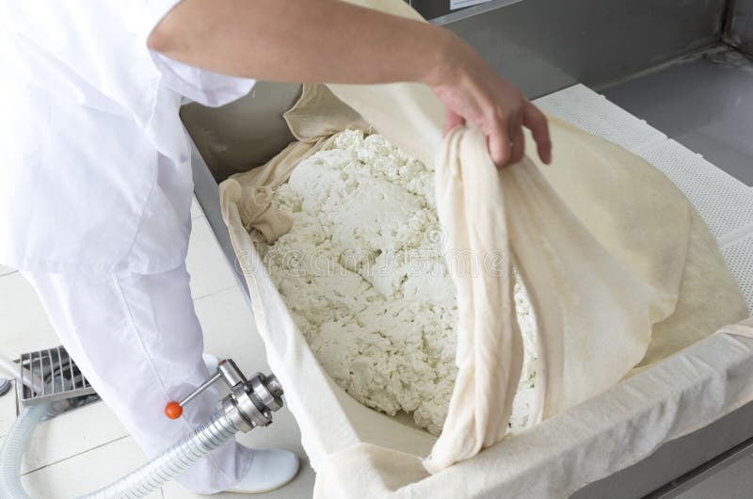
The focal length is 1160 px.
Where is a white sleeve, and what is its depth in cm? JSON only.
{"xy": [200, 82], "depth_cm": 162.3}
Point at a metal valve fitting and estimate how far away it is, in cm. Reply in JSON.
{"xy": [240, 397], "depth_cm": 205.8}
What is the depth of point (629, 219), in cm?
212.0
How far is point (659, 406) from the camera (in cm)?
176.0
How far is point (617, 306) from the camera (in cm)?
178.9
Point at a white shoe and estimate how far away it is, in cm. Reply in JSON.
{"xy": [267, 472], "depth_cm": 249.4}
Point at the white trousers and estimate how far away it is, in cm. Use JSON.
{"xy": [141, 358], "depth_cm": 212.3}
